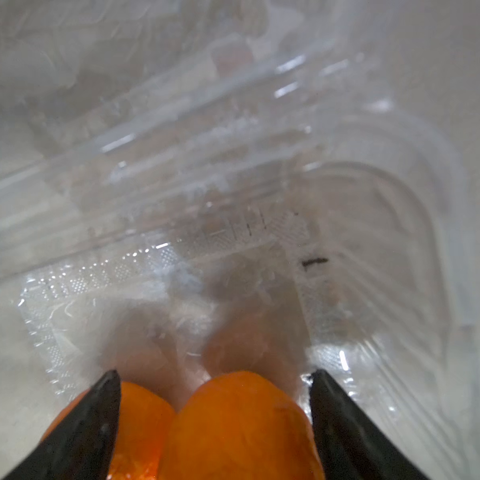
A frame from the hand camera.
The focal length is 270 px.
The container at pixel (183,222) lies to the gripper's left.
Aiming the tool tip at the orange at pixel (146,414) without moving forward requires 0.028 meters to the left and 0.018 meters down.
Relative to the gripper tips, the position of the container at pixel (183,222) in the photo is higher.
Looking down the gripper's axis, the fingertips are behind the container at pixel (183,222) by 0.038 meters.
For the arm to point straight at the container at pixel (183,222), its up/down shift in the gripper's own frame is 0.044 meters up.
